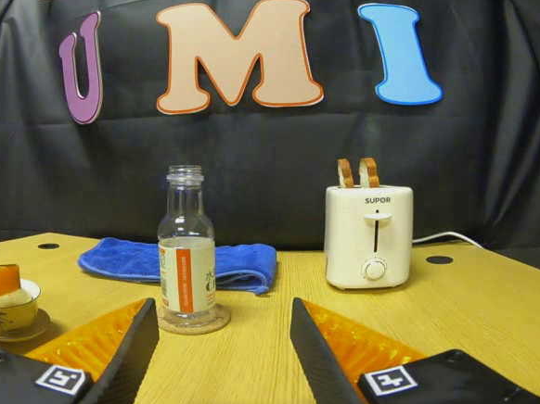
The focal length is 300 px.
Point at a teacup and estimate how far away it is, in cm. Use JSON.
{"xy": [6, 309], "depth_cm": 18.4}
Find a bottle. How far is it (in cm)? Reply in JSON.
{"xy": [185, 249], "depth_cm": 27.7}
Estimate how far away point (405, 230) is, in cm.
33.6
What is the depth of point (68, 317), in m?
0.281
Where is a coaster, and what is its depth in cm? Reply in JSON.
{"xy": [194, 322], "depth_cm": 28.0}
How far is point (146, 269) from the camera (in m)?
0.441
